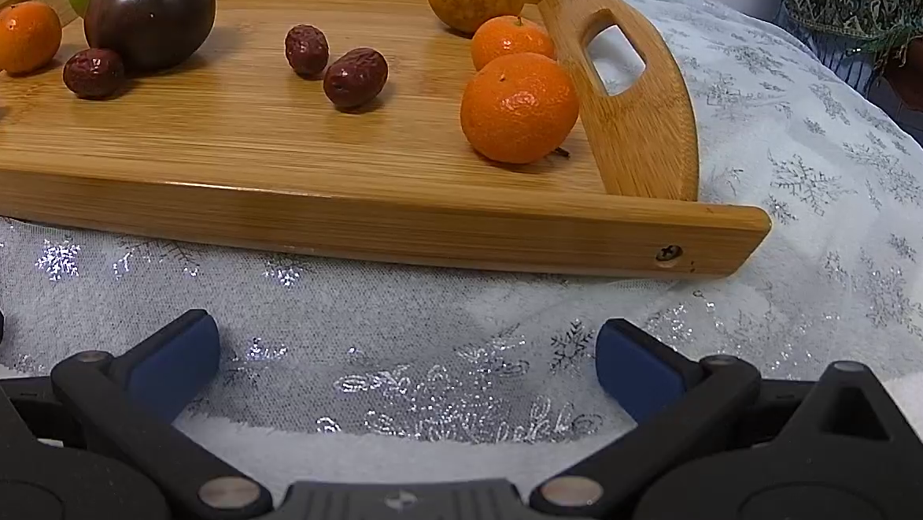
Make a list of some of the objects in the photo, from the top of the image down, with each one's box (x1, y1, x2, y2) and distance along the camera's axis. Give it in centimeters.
- orange tangerine: [471, 15, 556, 71], 23.7 cm
- dark purple fruit: [285, 24, 329, 78], 24.4 cm
- dark purple fruit: [323, 48, 388, 110], 22.1 cm
- dark purple fruit: [62, 48, 126, 99], 22.5 cm
- orange tangerine: [460, 53, 578, 164], 18.6 cm

